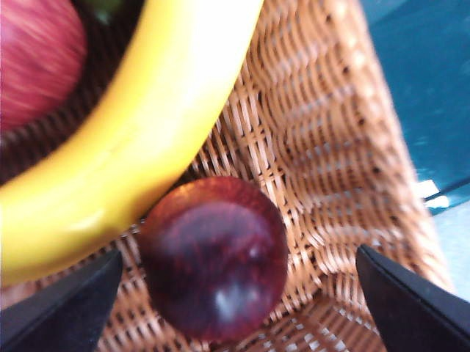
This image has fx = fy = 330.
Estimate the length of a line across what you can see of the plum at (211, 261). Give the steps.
Physical size: about 5.4 cm
Opposite edges: (145, 276), (287, 245)
Apparent size = sqrt((287 - 145)^2 + (276 - 245)^2) = 145 px
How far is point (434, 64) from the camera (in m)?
0.20
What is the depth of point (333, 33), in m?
0.13
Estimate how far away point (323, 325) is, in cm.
16.4
